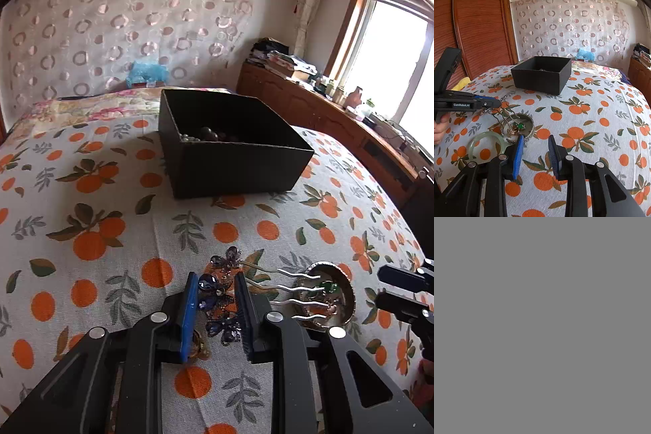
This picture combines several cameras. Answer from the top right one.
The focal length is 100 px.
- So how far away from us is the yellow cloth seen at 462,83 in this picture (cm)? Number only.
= 53.4
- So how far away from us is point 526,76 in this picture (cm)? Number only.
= 23.4
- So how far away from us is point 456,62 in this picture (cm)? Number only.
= 12.2
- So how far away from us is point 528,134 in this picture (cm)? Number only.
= 15.2
